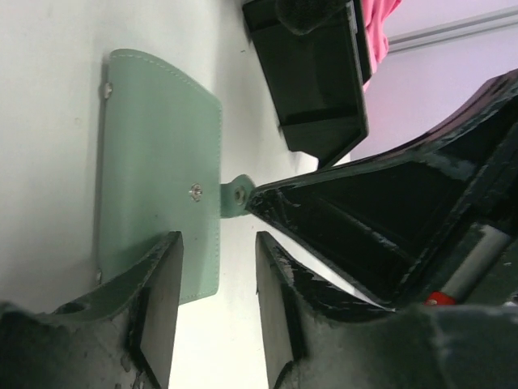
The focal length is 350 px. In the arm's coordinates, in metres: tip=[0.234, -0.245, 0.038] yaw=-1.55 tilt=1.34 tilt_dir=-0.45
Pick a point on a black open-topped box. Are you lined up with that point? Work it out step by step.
Black open-topped box: at (316, 62)
Spot straight below the gripper: (154, 241)
Error right in the picture ~ 0.131 m
Error up in the picture ~ 0.144 m
Picture right, in the arm's axes = (cos(yaw), sin(yaw)) = (cos(-1.55), sin(-1.55)) = (0.021, -1.000)
Picture up, in the arm's axes = (-sin(yaw), cos(yaw)) = (1.000, 0.021)
Move = error right * picture right + error up * picture up = 0.131 * (0.021, -1.000) + 0.144 * (1.000, 0.021) = (0.147, -0.128) m
Goal = tip + move = (0.234, -0.245) + (0.147, -0.128) = (0.381, -0.373) m
Distance to move = sqrt(0.147**2 + (-0.128)**2) = 0.195 m
Lined up (within 0.02 m)? 0.195 >= 0.02, so no
